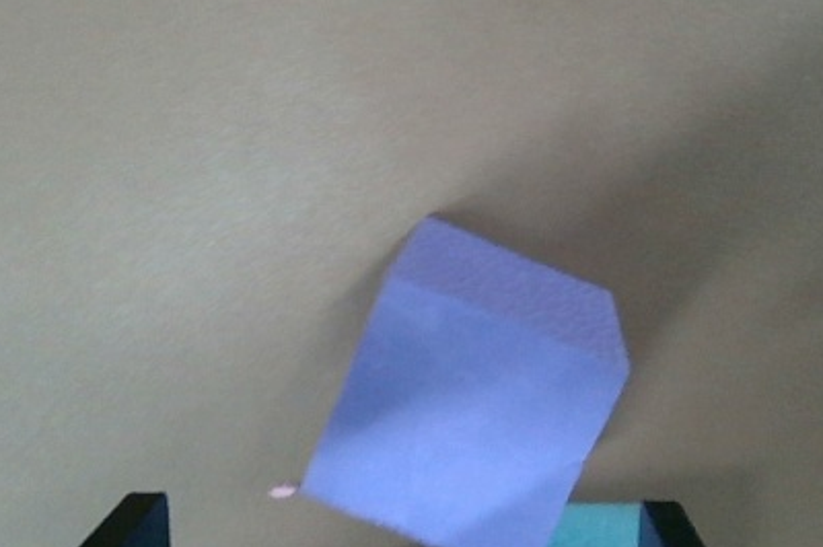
<question>Depth of the purple block seen at (486, 375) from the viewer in centimetres? Round it.</question>
<answer>18 cm.</answer>
<question>will need to grip the purple block seen at (486, 375), how wide is it
Use centimetres. Round it.</question>
<answer>6 cm.</answer>
